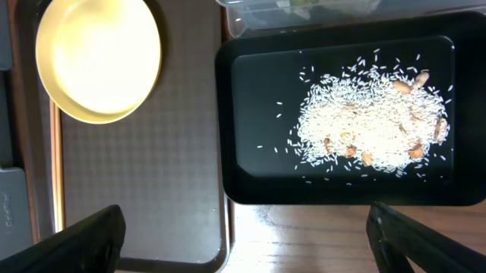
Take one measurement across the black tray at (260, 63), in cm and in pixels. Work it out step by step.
Real span ~ 19.5 cm
Opposite edges: (350, 26), (350, 203)
Span in pixels = 203 - 26 = 177 px
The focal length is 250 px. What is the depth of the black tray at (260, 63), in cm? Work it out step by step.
Distance = focal length * real span / span in pixels = 250 * 19.5 / 177 = 27.5 cm
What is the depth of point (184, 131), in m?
0.33
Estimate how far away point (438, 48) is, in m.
0.27
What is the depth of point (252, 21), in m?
0.29
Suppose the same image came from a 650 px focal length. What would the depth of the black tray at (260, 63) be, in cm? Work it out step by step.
Distance = focal length * real span / span in pixels = 650 * 19.5 / 177 = 71.6 cm
